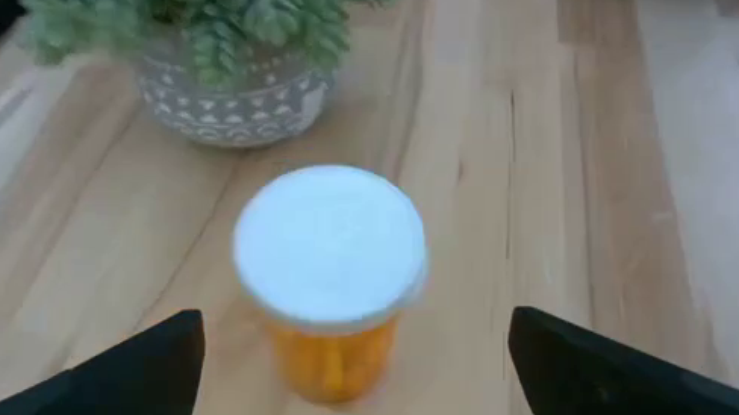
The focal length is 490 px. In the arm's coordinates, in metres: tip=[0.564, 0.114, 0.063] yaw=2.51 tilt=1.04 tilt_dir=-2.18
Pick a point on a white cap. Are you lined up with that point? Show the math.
White cap: pixel (330, 277)
Spot straight below the gripper: (362, 331)
Offset right in the picture: about -0.007 m
Offset up in the picture: about 0.008 m
Picture right, in the arm's axes = (cos(yaw), sin(yaw)) = (cos(2.51), sin(2.51)) = (-0.807, 0.590)
Picture up, in the arm's axes = (-sin(yaw), cos(yaw)) = (-0.590, -0.807)
Move = offset right * picture right + offset up * picture up = -0.007 * (-0.807, 0.590) + 0.008 * (-0.590, -0.807) = (0.001, -0.011) m
Goal = tip + move = (0.564, 0.114) + (0.001, -0.011) = (0.565, 0.103) m
Length of the move = sqrt(0.001^2 + (-0.011)^2) = 0.011 m
Lined up (within 0.02 m)? 0.011 < 0.02, so yes
